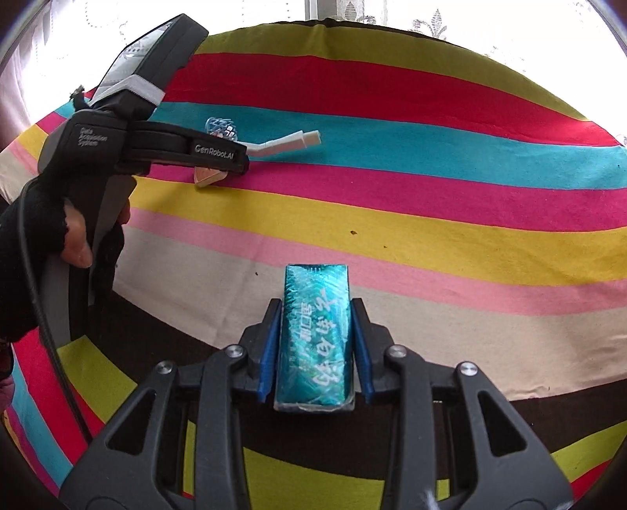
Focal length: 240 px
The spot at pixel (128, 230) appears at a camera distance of 17cm.
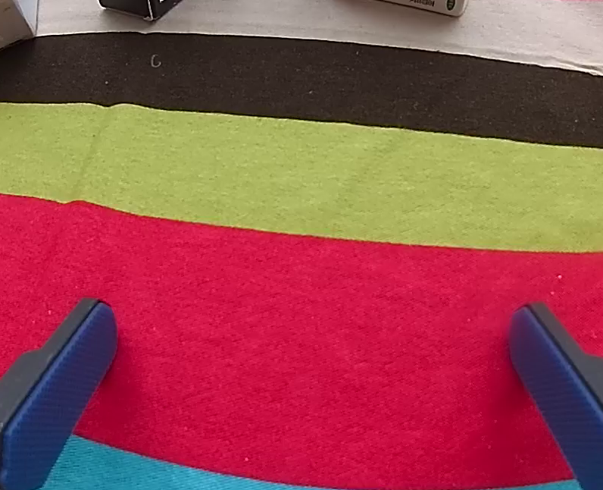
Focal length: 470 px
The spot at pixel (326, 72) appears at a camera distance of 16cm.
